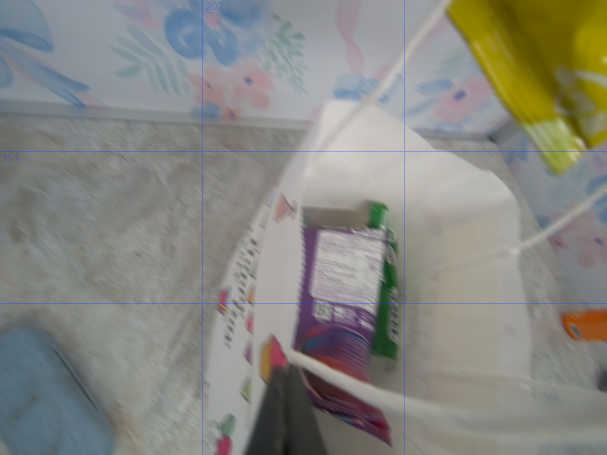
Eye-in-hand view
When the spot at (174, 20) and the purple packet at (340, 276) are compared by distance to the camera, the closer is the purple packet at (340, 276).
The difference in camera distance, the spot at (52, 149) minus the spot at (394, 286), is 0.100m.
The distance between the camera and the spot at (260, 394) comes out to 0.092m.
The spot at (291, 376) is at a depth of 0.079m.
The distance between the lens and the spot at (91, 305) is 0.287m.
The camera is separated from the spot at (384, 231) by 0.230m.
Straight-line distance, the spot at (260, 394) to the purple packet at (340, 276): 0.121m.
